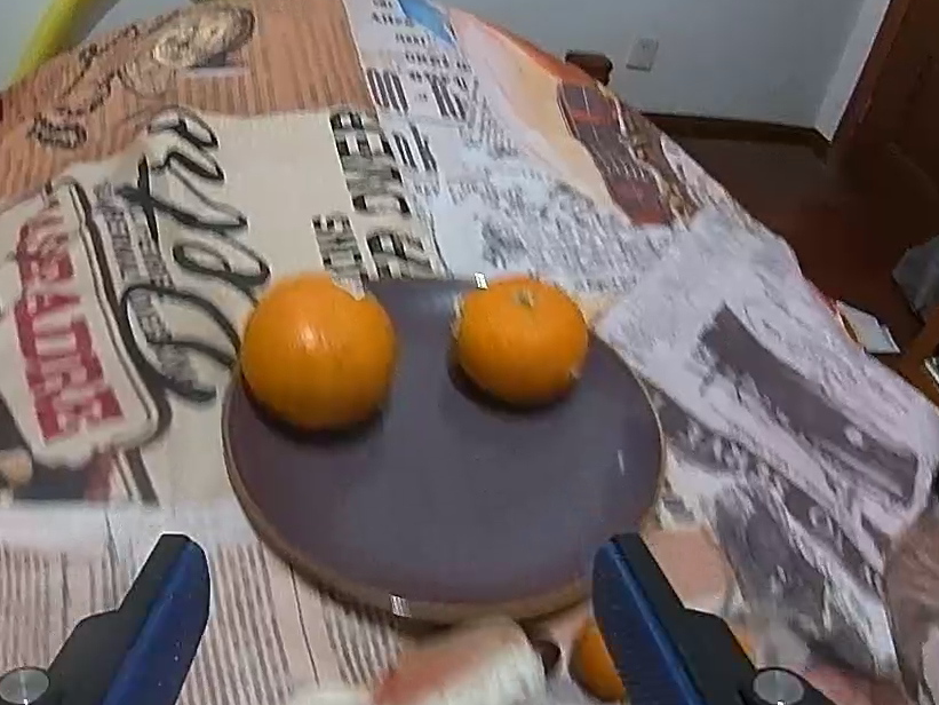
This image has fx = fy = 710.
(1) The orange at <317, 358>: how wide in inches? Return JSON.
Solution: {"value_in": 2.6}
(2) If I'm looking through this camera, how far away is the orange at <317, 358> in inches? Return JSON.
Solution: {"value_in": 11.0}
(3) What distance is there between the dark round plate at <450, 508> and the orange at <317, 358> in inches? Return JSON.
Solution: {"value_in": 3.3}
(4) Guess how far the dark round plate at <450, 508> is from the lens. Give it in inches. Return JSON.
Solution: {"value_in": 11.4}
